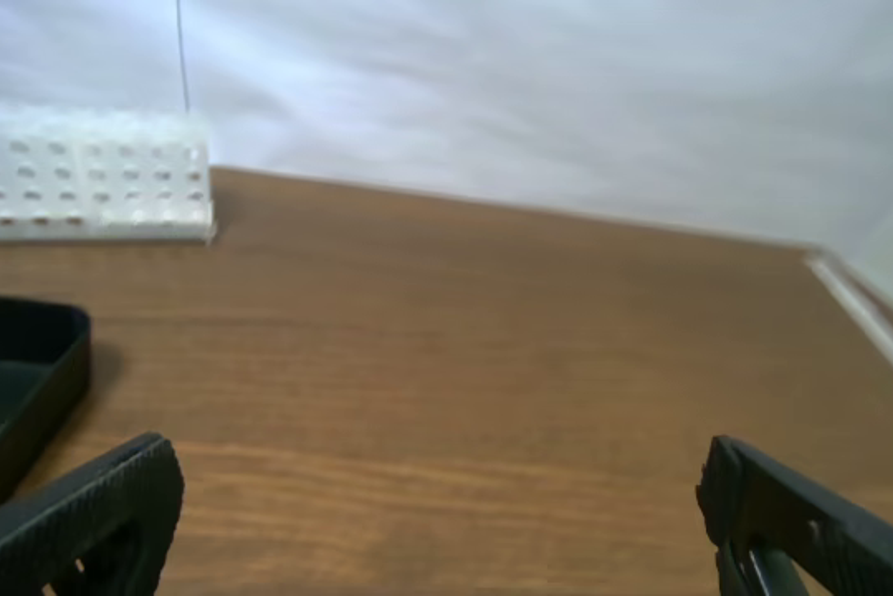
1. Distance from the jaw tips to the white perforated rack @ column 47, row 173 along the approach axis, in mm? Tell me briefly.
Something like 290 mm.
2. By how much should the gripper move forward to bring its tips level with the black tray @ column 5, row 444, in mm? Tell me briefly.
Something like 81 mm.
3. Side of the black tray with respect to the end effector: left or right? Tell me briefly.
The black tray? left.
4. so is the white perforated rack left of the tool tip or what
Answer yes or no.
yes
